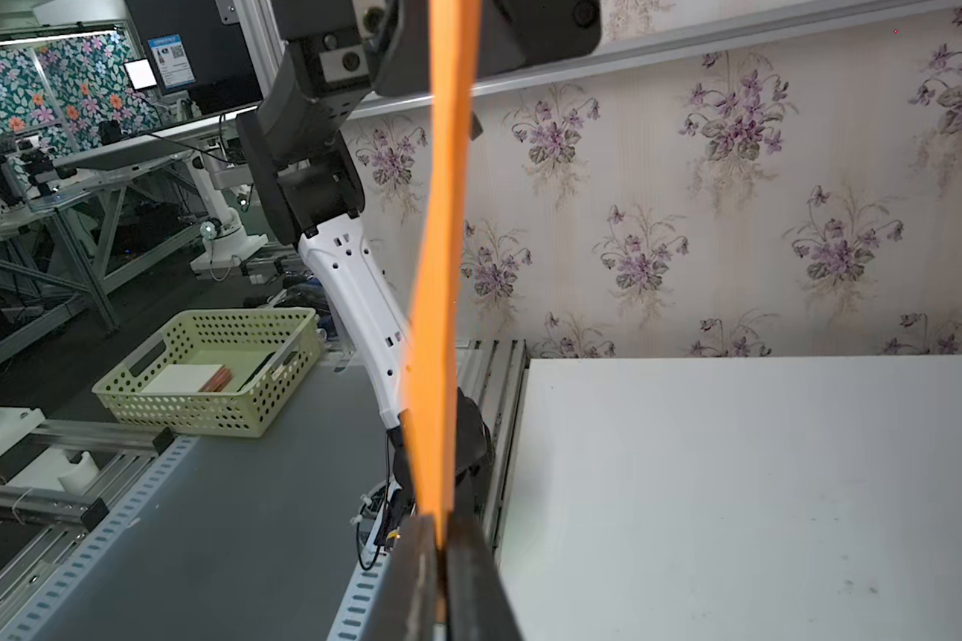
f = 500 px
1. Does the pale green basket fit in 0.59 metres of space side to side?
yep
2. Estimate the distance between the camera and the pale green basket. Roughly is fine. Answer in a sentence.
The pale green basket has a depth from the camera of 0.76 metres.
